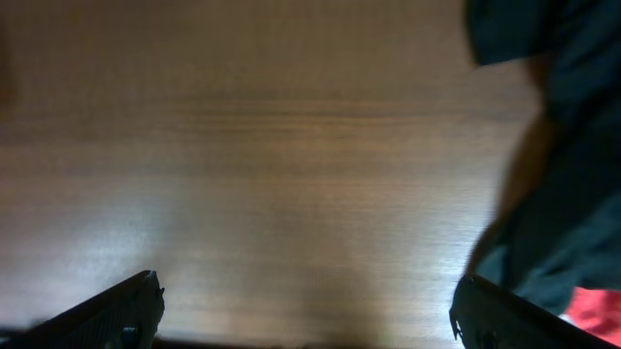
**Question:** What is the depth gap between the gripper fingertips and the dark garment seen at 572,194, along the approach direction only, in meters?
**Answer:** 0.198 m

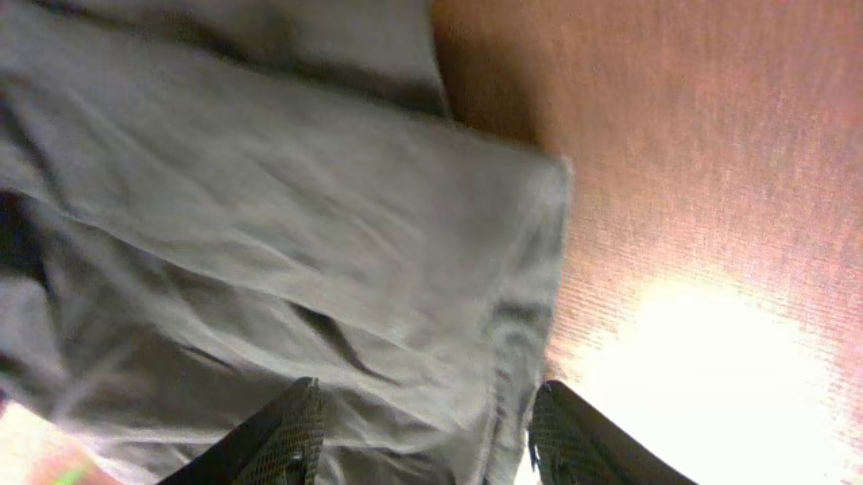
**Question:** What is the depth gap between the gripper fingertips and the grey cloth seen at 271,229, along the approach direction only, in meters?
**Answer:** 0.097 m

